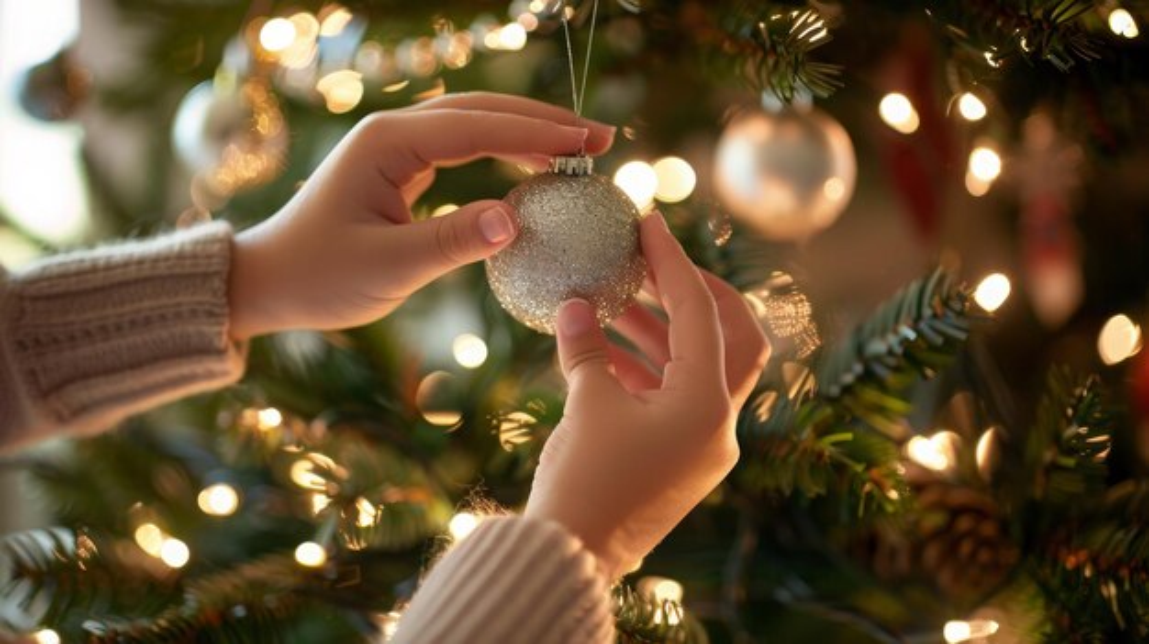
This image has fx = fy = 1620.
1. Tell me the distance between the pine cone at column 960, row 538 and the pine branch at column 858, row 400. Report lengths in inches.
5.1 in.
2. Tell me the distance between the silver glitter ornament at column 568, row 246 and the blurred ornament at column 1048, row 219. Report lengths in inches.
19.1 in.
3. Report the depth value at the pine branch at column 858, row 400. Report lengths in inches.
26.9 in.
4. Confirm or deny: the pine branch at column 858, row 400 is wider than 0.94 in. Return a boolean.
True
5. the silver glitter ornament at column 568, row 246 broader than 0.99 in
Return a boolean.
True
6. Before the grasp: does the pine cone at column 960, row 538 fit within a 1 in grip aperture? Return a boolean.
False
